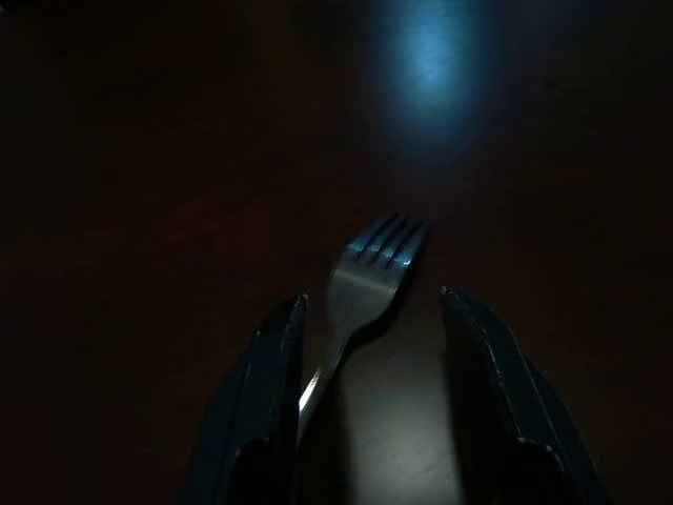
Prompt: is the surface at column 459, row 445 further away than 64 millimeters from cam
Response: yes

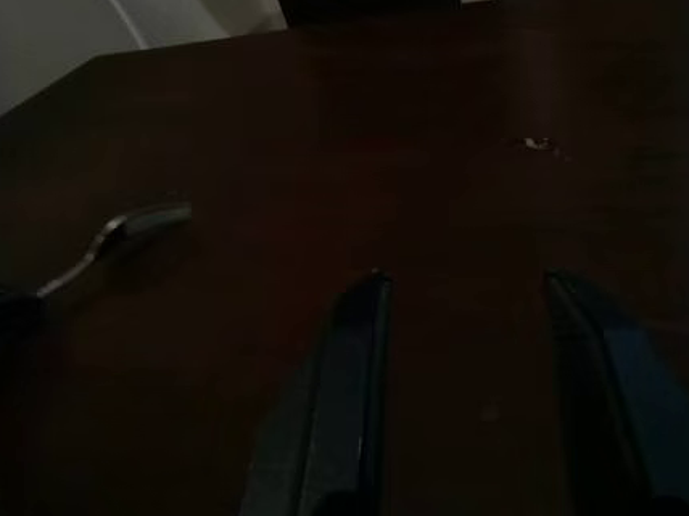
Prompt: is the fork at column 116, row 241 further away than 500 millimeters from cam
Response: no

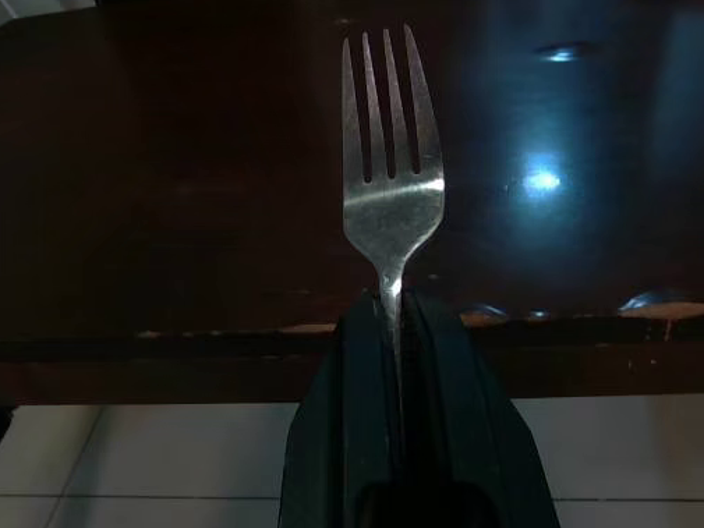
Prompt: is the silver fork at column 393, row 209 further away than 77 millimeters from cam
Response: yes

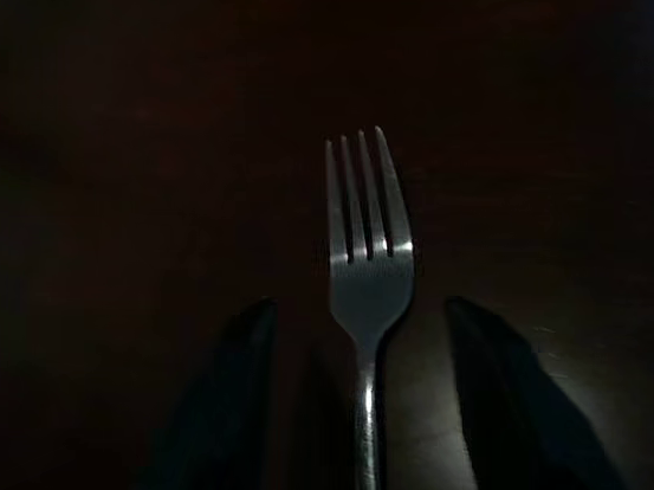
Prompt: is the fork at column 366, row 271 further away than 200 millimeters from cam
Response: no

